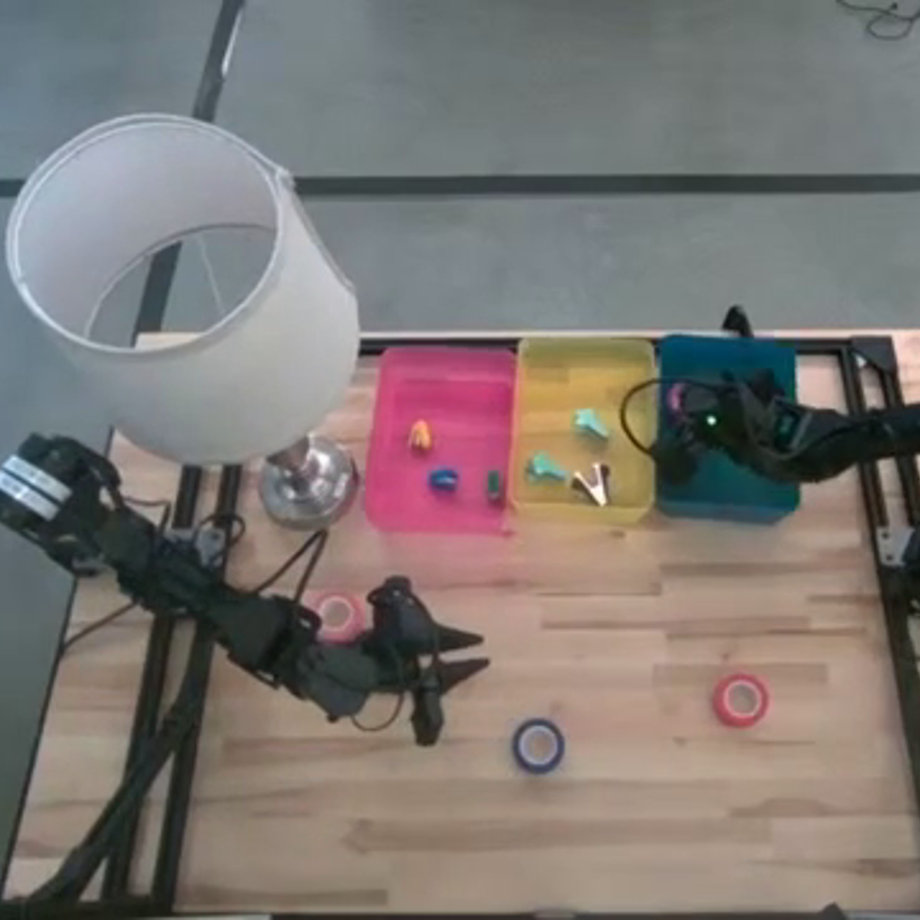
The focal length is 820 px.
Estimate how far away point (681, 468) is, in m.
1.028
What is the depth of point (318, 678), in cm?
74.6
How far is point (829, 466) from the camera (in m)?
0.852
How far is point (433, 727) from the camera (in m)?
0.805
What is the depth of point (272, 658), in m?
0.802
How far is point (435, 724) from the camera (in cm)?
80.5
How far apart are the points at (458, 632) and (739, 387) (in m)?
0.410
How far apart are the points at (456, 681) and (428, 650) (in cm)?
5.2
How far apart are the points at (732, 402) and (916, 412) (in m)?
0.187
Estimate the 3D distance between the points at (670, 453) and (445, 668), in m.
0.382
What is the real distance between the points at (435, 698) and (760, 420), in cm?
45.5
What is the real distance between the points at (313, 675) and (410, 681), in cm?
13.8
